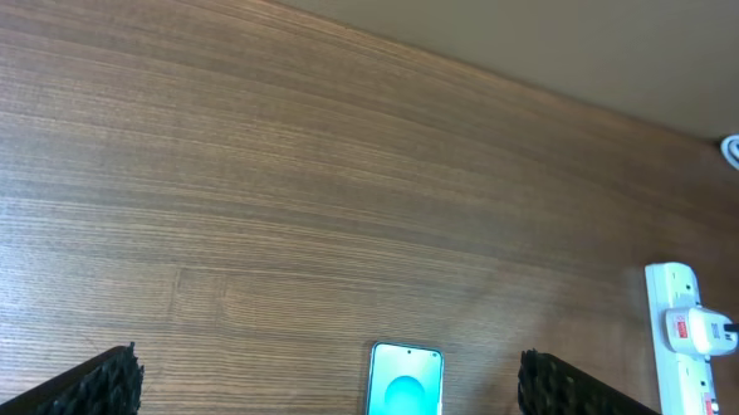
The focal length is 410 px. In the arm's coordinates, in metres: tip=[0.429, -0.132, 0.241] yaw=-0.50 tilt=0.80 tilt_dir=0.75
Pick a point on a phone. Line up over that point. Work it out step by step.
Phone: pixel (405, 384)
Going straight down, the gripper lands at: (236, 354)
Error right in the image ≈ 0.147 m
Error up in the image ≈ -0.025 m
Image right, in the arm's axes = (cos(yaw), sin(yaw)) = (cos(-0.50), sin(-0.50)) = (0.878, -0.479)
Image up, in the arm's axes = (-sin(yaw), cos(yaw)) = (0.479, 0.878)
Move = error right × image right + error up × image up = 0.147 × (0.878, -0.479) + (-0.025) × (0.479, 0.878) = (0.117, -0.092) m
New position = tip + move = (0.429, -0.132) + (0.117, -0.092) = (0.546, -0.224) m
Distance to move = √(0.117² + (-0.092)²) = 0.149 m
Lined up before moving (within 0.02 m)? 0.149 ≥ 0.02, so no
